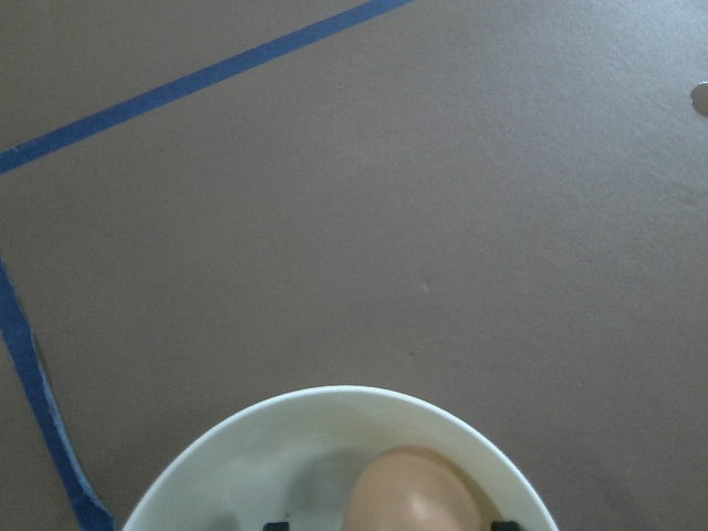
### At what distance from the camera does the spot at pixel 153,76 appear? (Unit: cm)
Roughly 24 centimetres from the viewpoint.

### Find out if the bowl @ 343,391 is farther than 8.2 centimetres from the camera
yes

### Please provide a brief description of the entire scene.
A white bowl holding a rounded, orange-brown object that resembles an egg sits at the bottom of the view, with two small dark tips visible at the lower edge. The bowl rests on a plain greyish-brown surface marked with strips of blue tape on the left.

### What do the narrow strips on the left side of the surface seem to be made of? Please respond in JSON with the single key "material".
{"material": "adhesive tape"}

### So how far away from us is the egg @ 410,491 in this picture? (Unit: cm)
15 centimetres.

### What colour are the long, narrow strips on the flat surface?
The strips are blue.

